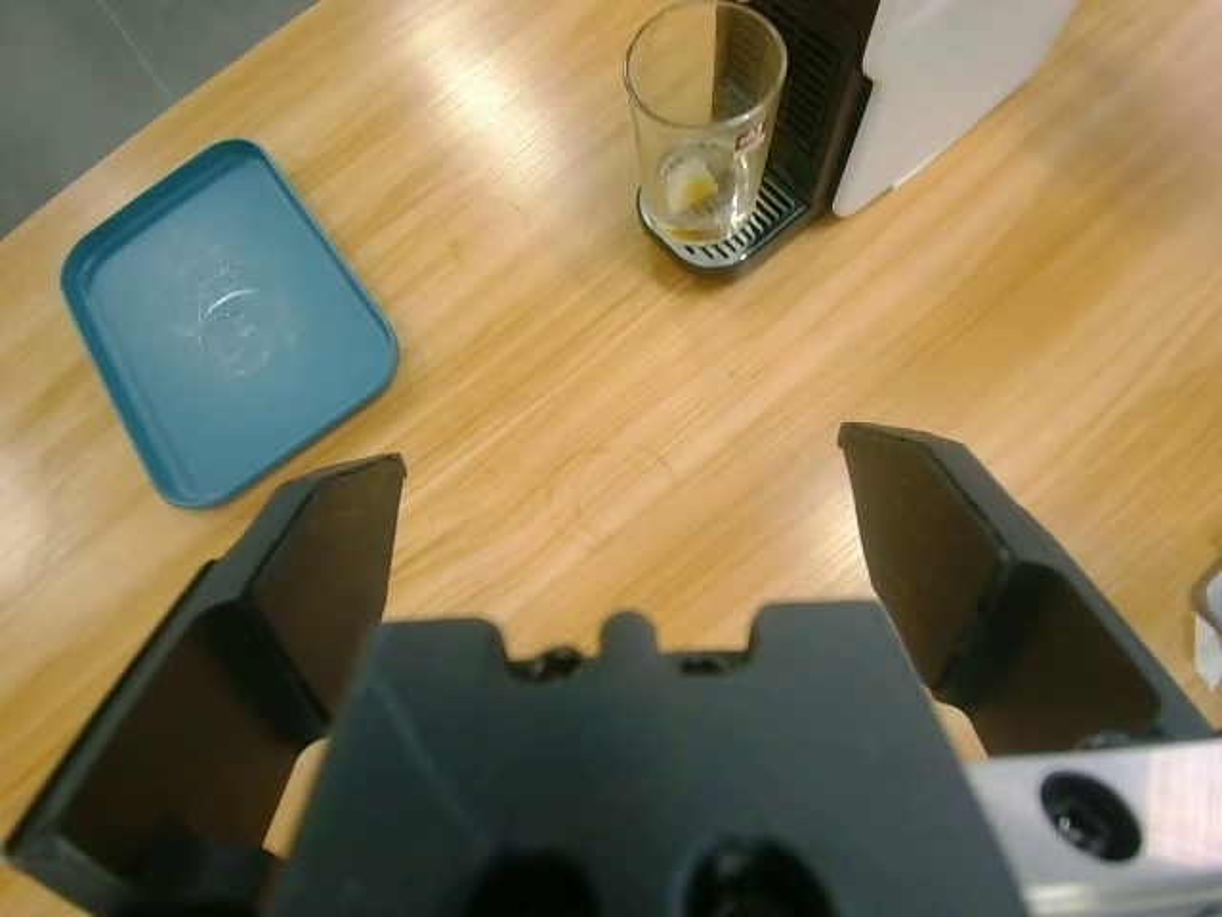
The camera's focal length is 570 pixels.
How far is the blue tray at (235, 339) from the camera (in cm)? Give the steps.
Actual size: about 17.2 cm
Opposite edges: (110, 398), (329, 245)
Apparent size = sqrt((329 - 110)^2 + (398 - 245)^2) = 267 px
Distance = focal length * actual size / apparent size = 570 * 17.2 / 267 = 36.7 cm
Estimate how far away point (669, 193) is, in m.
0.29
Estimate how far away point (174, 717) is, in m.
0.06
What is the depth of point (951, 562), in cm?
8.4
